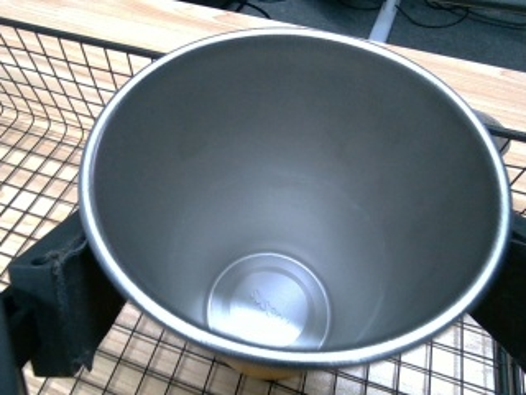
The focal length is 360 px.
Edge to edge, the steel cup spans 7 cm.
